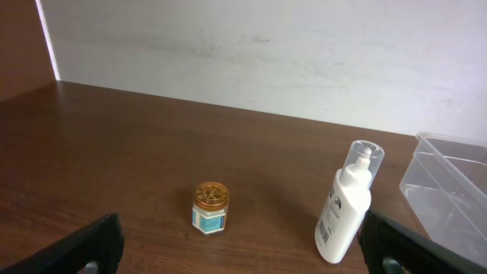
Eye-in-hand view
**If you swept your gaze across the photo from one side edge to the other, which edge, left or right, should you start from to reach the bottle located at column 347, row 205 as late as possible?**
left

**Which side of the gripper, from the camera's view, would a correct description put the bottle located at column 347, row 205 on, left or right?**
right

